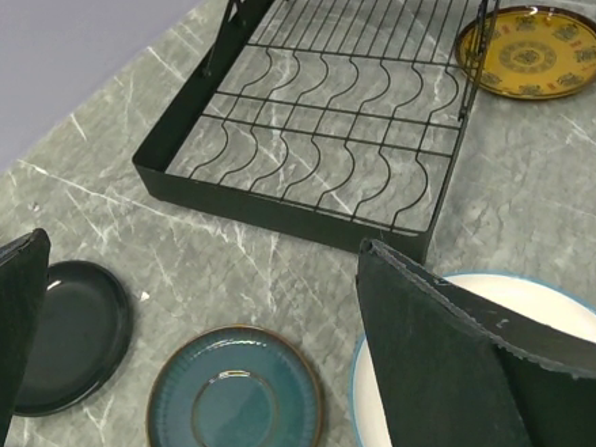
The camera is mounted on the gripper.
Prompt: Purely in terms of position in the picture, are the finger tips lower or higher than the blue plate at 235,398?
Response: In the picture, the finger tips appear higher than the blue plate at 235,398.

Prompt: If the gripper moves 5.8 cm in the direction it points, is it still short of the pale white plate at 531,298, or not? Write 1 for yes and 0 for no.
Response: 1

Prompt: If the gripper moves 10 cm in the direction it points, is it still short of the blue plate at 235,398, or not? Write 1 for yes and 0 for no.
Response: 0

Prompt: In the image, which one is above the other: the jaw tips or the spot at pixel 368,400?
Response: In the image, the jaw tips are above the spot at pixel 368,400.

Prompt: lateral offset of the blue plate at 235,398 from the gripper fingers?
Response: My estimate is 15 mm to the right.

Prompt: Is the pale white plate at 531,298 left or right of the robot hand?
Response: The answer is right.

